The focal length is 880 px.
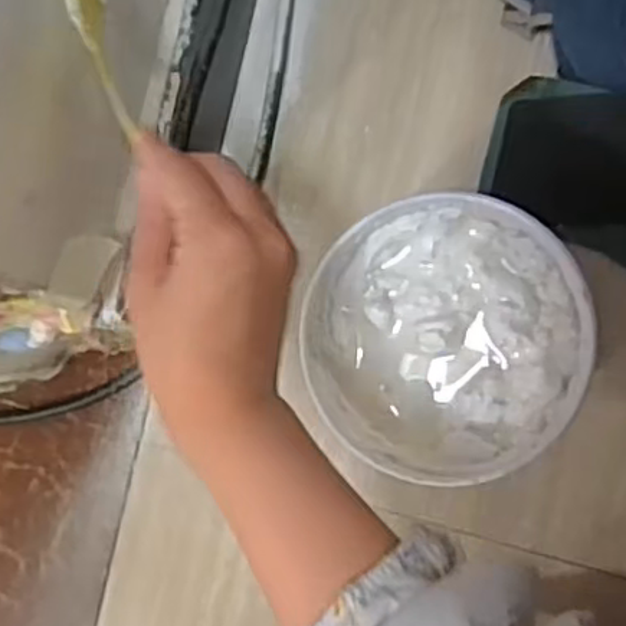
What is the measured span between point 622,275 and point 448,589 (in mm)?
316

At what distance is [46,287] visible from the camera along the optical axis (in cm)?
46.3

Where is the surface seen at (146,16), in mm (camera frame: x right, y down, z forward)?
(-92, -165, 490)

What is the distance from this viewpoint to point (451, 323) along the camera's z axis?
0.518m

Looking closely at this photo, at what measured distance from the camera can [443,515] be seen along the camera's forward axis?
0.583m

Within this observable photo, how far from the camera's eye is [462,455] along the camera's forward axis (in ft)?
1.637

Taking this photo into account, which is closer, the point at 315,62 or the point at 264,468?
the point at 264,468

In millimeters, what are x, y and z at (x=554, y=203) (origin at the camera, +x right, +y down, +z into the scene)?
(155, -70, 556)

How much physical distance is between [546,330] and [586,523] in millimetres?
155

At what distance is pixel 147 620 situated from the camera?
632mm

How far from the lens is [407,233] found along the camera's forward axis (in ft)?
1.686

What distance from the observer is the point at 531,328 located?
1.659 feet

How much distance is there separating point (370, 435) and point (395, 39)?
0.873 ft

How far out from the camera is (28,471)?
2.133 feet

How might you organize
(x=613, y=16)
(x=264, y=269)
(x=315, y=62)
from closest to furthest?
(x=264, y=269)
(x=613, y=16)
(x=315, y=62)

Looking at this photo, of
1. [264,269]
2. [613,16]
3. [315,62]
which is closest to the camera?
[264,269]

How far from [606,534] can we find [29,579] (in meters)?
0.404

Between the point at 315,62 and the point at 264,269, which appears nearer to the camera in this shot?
the point at 264,269

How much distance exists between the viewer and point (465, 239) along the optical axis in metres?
0.515

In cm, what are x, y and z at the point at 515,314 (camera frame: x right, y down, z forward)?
(11.9, 0.0, 51.0)

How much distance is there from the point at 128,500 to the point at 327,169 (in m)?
0.272

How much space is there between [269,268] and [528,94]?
0.852 ft
